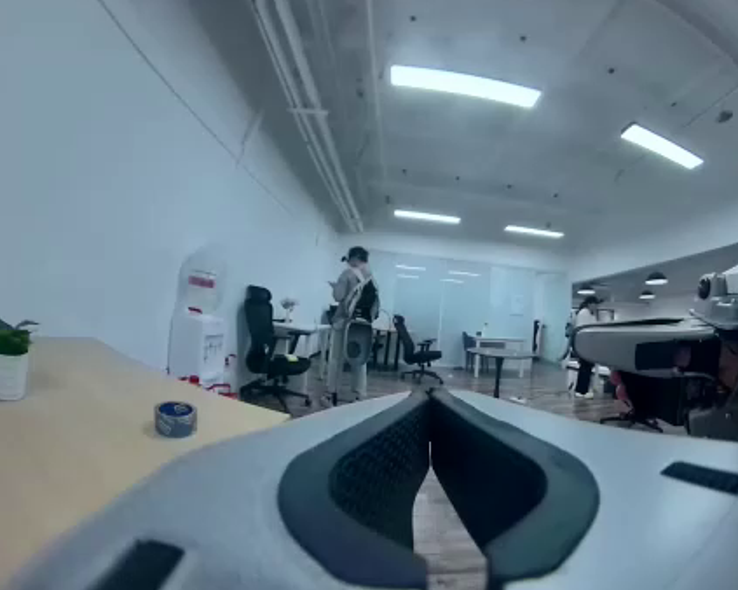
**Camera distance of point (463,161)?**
Roughly 4.00 meters

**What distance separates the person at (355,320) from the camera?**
Roughly 2.67 meters

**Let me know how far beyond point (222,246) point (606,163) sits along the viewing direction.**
Roughly 0.90 meters

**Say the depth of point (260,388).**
Roughly 2.70 meters

